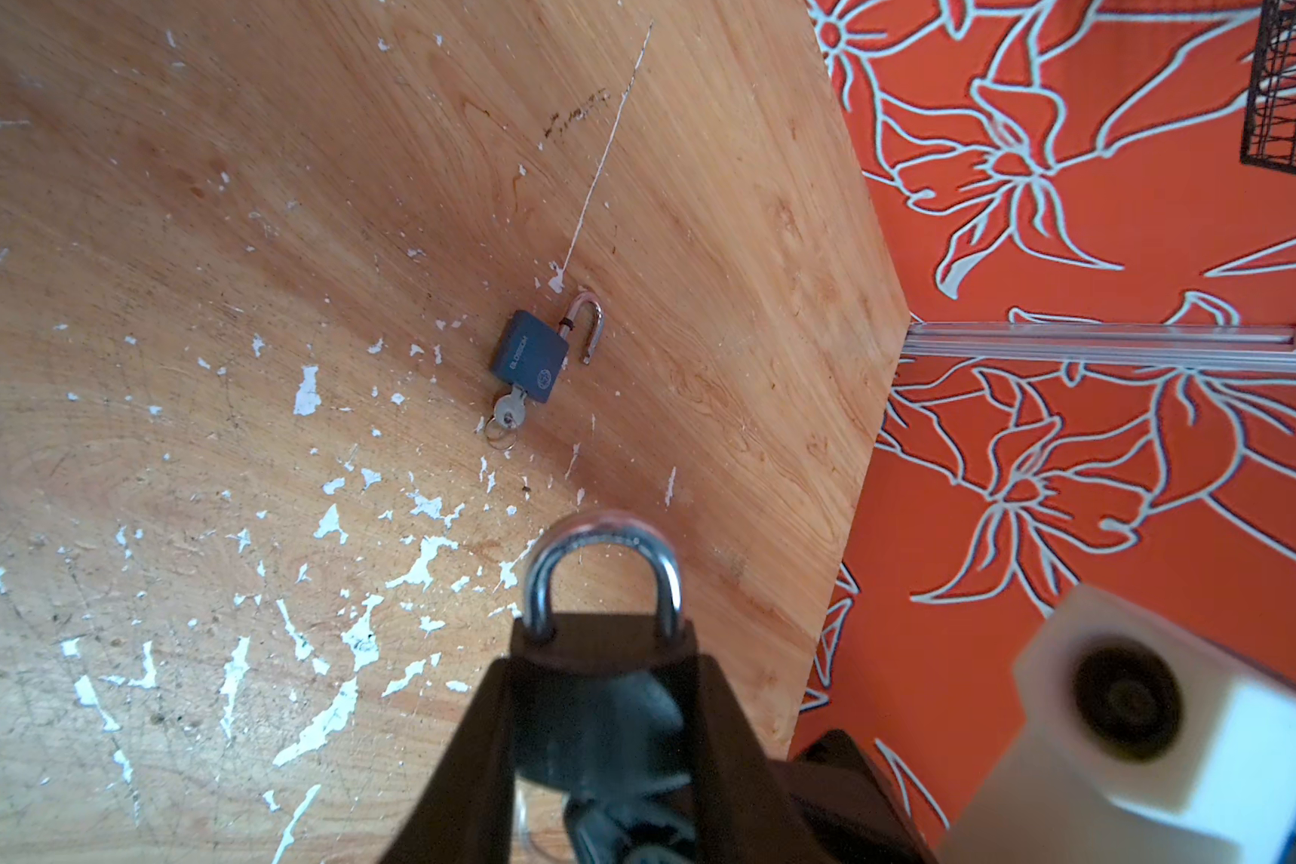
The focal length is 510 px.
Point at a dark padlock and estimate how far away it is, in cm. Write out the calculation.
Pixel: (603, 689)
Endpoints: (603, 511), (605, 798)
Span in the image = sqrt((605 - 603)^2 + (798 - 511)^2) = 287 px
Physical span: about 4.7 cm
Distance = focal length * physical span / span in the image = 510 * 4.7 / 287 = 8.4 cm
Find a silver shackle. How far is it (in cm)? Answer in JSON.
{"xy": [583, 529], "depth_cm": 8.0}
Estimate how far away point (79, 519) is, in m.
0.169
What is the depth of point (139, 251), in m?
0.172
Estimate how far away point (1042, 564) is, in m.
0.585
